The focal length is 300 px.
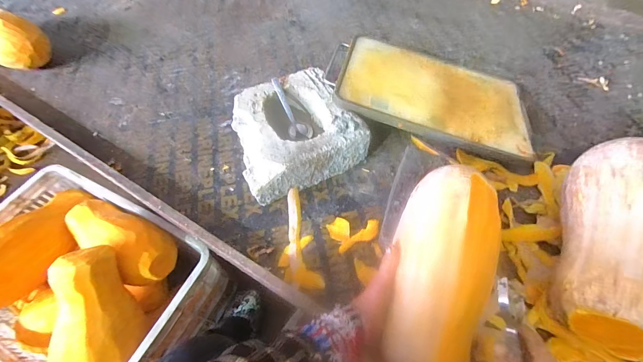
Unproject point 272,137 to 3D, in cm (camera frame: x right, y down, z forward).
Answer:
(-9.5, -8.5, 58.0)

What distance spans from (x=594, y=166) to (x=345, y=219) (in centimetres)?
43.7

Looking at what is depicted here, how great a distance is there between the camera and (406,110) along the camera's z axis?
642 mm

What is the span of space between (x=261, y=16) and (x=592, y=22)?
3.527ft

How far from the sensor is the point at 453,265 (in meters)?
0.389

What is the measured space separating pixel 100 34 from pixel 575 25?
158.6 centimetres

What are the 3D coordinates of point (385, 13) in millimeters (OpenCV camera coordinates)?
(217, -570, 1024)

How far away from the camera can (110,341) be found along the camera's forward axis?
55.2cm

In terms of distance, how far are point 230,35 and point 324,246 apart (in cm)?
77.1

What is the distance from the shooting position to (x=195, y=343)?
0.372 meters

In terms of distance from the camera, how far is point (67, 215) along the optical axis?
698 millimetres

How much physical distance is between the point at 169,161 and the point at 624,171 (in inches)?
33.76

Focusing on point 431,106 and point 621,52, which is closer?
point 431,106

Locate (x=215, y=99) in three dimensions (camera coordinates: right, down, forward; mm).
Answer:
(-286, -219, 808)

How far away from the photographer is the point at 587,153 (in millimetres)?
544

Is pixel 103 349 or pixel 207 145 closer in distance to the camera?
pixel 103 349

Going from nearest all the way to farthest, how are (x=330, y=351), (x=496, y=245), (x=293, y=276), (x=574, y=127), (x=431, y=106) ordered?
1. (x=330, y=351)
2. (x=496, y=245)
3. (x=293, y=276)
4. (x=431, y=106)
5. (x=574, y=127)

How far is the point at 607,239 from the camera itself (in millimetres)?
447

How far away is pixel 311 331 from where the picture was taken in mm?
378

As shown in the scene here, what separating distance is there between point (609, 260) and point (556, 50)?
2.484 ft

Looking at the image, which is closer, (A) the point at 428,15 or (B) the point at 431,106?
(B) the point at 431,106

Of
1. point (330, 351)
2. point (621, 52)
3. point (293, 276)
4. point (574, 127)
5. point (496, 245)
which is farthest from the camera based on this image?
point (621, 52)

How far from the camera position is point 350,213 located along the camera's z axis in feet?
2.017
